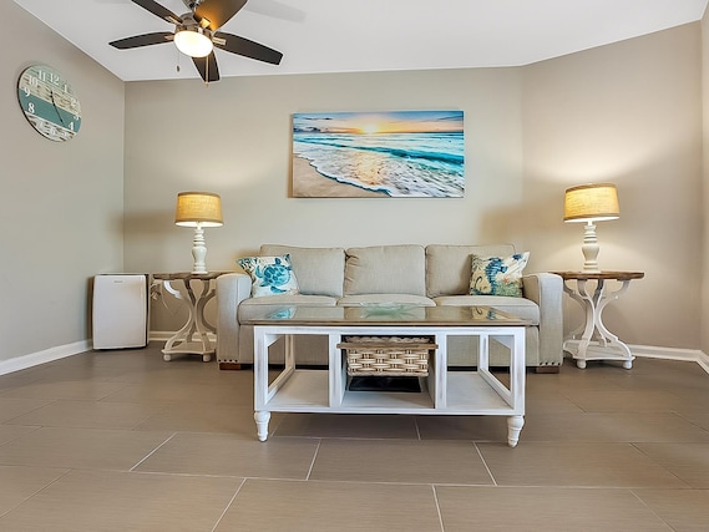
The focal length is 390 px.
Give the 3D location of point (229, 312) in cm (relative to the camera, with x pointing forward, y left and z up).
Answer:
(254, 81, -30)

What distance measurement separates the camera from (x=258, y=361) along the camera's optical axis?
4.76ft

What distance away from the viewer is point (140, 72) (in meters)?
3.38

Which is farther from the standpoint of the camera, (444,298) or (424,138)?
(424,138)

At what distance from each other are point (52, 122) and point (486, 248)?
10.8 feet

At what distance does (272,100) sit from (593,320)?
10.1 feet

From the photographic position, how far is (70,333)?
2929 mm

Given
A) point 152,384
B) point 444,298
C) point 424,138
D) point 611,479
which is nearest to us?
point 611,479

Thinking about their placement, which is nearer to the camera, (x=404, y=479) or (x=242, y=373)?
(x=404, y=479)

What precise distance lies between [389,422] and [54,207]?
2.80 metres

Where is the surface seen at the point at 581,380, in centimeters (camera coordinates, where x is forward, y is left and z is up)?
(225, -132, -67)

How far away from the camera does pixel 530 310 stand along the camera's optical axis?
2.36 meters

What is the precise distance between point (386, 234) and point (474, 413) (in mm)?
2101

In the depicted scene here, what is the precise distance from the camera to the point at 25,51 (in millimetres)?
2579

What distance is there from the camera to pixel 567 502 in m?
1.05

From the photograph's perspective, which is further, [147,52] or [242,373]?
[147,52]

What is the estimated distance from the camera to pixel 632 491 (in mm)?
1100

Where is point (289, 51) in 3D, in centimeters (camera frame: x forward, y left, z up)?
(304, 50, 167)

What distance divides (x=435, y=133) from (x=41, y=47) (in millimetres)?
2909

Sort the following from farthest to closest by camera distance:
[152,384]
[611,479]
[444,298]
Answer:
1. [444,298]
2. [152,384]
3. [611,479]

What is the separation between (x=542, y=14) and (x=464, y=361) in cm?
236

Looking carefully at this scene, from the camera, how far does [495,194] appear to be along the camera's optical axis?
10.7 ft

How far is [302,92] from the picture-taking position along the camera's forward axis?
3386mm
